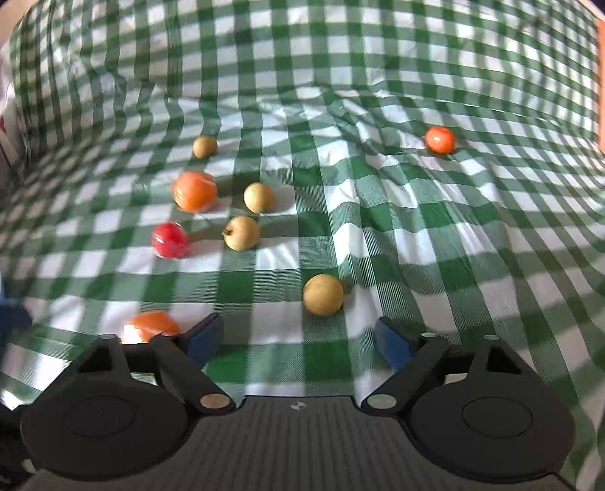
Could you check if pixel column 182, row 138 is closer to the camera than 80 centimetres? Reply YES or NO.
YES
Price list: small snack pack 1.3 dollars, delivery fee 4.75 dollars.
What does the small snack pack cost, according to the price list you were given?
The small snack pack costs 1.3 dollars.
nearer the camera? the large orange fruit at column 151, row 325 or pixel column 147, row 156
Answer in a sentence.
In the comparison between the large orange fruit at column 151, row 325 and pixel column 147, row 156, the closer to the camera is the large orange fruit at column 151, row 325.
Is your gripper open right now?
Yes, it's open.
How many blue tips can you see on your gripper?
Two.
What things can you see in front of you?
Small round tan, orange and red fruit-like items, a green-and-white checked cloth, and my gripper.
